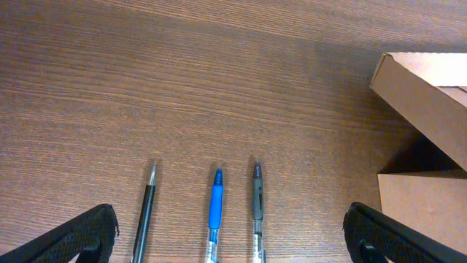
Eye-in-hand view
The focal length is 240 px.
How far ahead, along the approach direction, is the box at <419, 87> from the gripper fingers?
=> about 0.133 meters
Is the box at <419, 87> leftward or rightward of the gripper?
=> right
